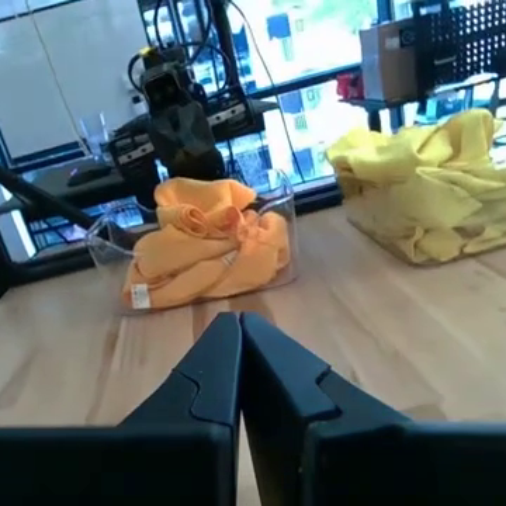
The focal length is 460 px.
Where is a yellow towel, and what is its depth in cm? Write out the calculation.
Location: (430, 194)
Endpoints: (420, 127), (443, 260)
Span in the image = sqrt((443 - 420)**2 + (260 - 127)**2) = 135 px
Physical span ~ 14.9 cm
Distance from the camera = focal length * physical span / span in the image = 460 * 14.9 / 135 = 50.8 cm
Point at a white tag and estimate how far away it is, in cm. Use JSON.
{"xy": [139, 288], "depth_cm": 55.8}
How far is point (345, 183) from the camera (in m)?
0.588
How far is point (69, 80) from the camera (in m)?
3.332
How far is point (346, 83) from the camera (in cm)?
294.4
